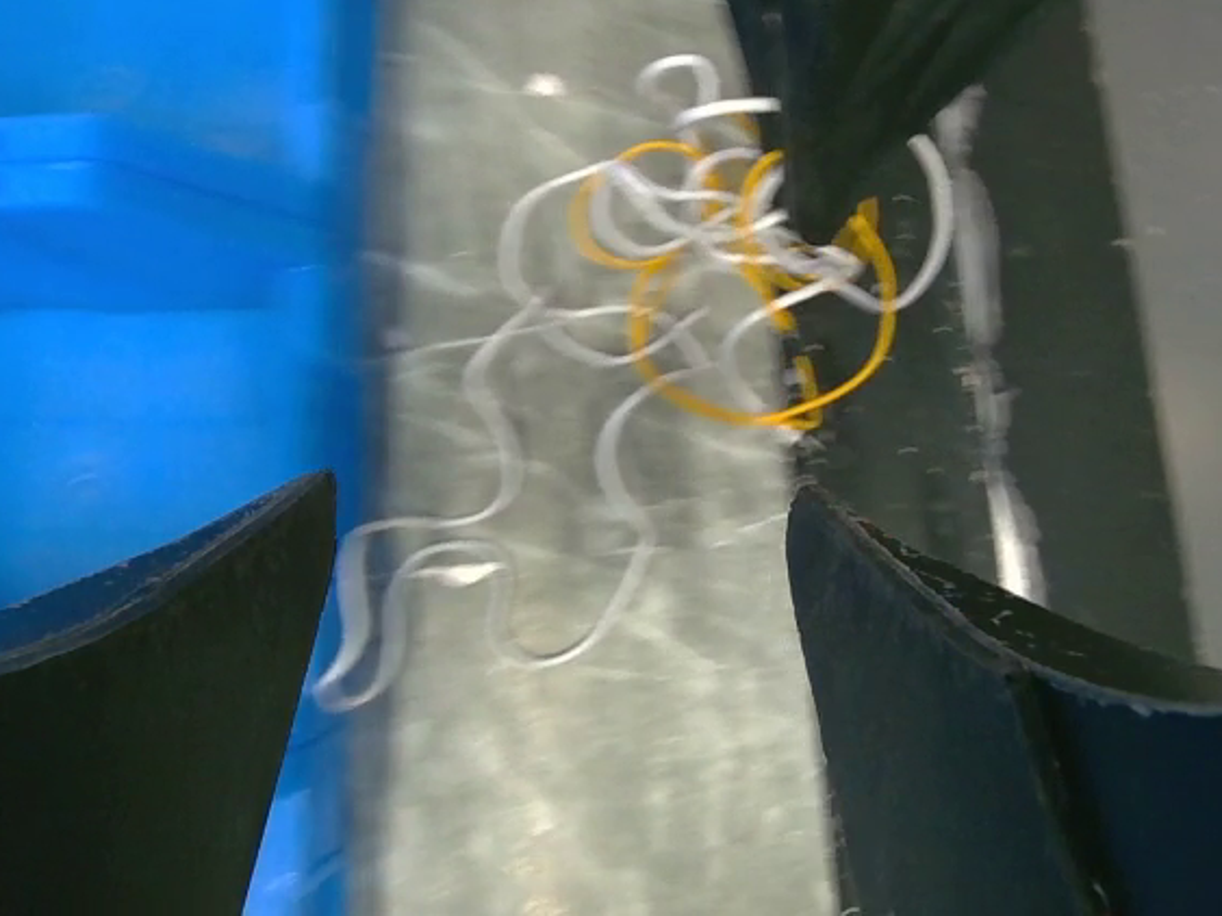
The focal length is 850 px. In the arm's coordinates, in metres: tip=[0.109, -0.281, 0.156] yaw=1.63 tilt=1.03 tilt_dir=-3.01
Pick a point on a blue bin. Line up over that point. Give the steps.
Blue bin: pixel (142, 48)
Going straight down, the gripper lands at: (628, 512)
Error right in the image ≈ -0.190 m
Error up in the image ≈ 0.176 m
Image right, in the arm's axes = (cos(yaw), sin(yaw)) = (cos(1.63), sin(1.63)) = (-0.059, 0.998)
Image up, in the arm's axes = (-sin(yaw), cos(yaw)) = (-0.998, -0.059)
Move = error right · image right + error up · image up = -0.190 · (-0.059, 0.998) + 0.176 · (-0.998, -0.059) = (-0.164, -0.200) m
Target = tip + move = (0.109, -0.281) + (-0.164, -0.200) = (-0.055, -0.481) m
Distance to move = √((-0.164)² + (-0.200)²) = 0.259 m
Lined up already (within 0.02 m)? 0.259 ≥ 0.02, so no
